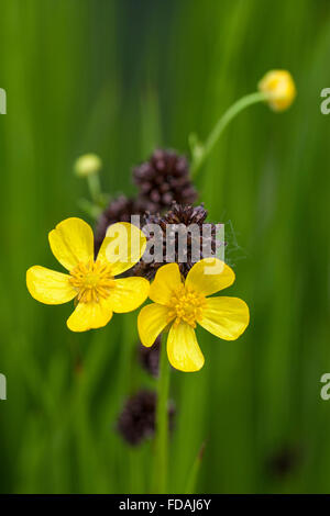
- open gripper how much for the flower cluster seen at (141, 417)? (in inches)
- Around 0.5 inches, I'd say.
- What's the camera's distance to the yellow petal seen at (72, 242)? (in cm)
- It's roughly 16.0 centimetres from the lens.
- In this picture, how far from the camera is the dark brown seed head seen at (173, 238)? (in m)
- Somewhere near 0.150 metres.
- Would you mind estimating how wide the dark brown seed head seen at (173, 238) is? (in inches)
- About 0.6 inches, judging by the image.
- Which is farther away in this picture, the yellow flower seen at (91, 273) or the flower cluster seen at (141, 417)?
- The flower cluster, I'd say.
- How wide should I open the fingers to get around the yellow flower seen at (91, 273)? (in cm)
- Maybe 2.2 centimetres.
